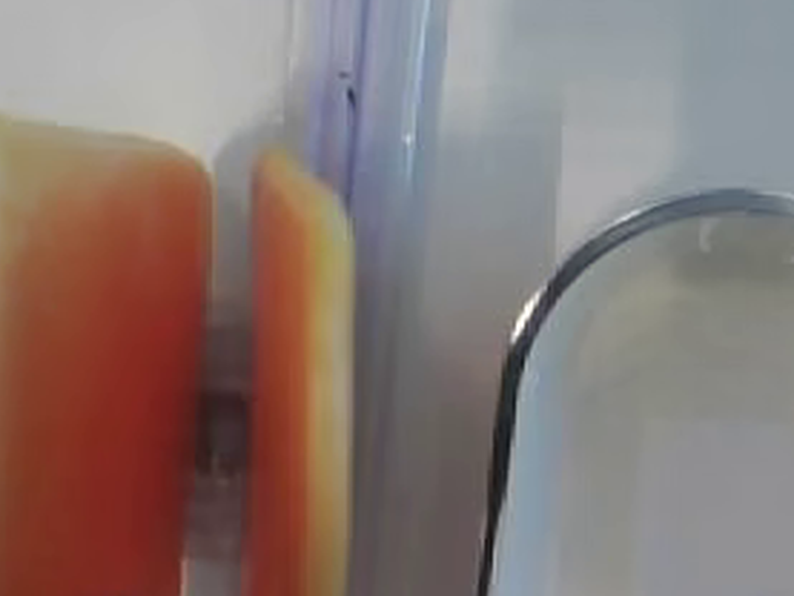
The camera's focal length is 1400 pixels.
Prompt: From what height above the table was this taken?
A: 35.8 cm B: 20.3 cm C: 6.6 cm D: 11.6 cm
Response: B: 20.3 cm

